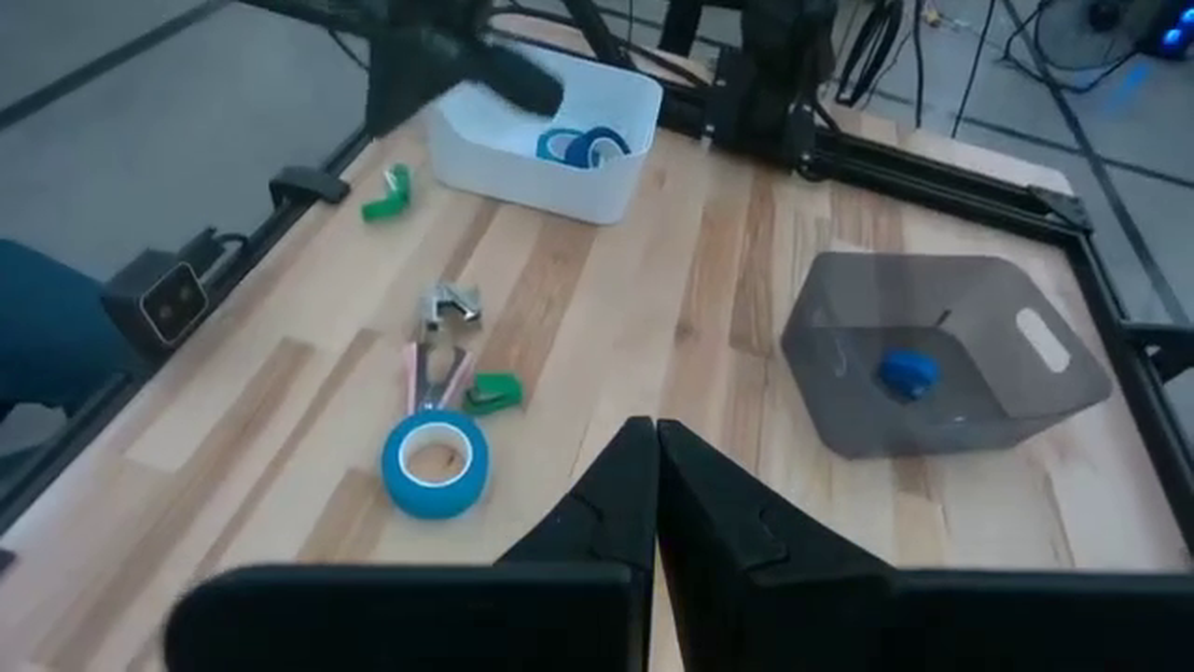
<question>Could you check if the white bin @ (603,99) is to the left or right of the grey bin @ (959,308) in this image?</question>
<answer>left</answer>
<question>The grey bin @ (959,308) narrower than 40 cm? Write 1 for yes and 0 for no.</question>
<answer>1</answer>
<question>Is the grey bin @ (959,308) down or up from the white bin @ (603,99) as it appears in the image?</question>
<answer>down</answer>
